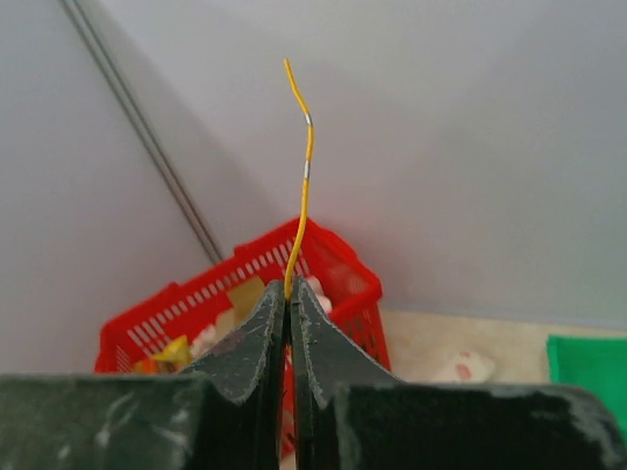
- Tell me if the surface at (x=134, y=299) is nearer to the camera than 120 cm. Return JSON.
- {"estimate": true}
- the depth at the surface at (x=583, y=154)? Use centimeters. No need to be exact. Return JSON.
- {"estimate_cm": 62}
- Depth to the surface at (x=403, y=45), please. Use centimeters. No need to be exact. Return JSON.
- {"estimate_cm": 64}
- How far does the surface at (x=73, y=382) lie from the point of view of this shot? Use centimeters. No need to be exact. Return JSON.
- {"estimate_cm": 3}
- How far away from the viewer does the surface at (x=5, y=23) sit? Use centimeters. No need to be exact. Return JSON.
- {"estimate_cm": 75}
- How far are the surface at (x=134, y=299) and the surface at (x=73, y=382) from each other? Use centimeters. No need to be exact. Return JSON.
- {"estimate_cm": 101}
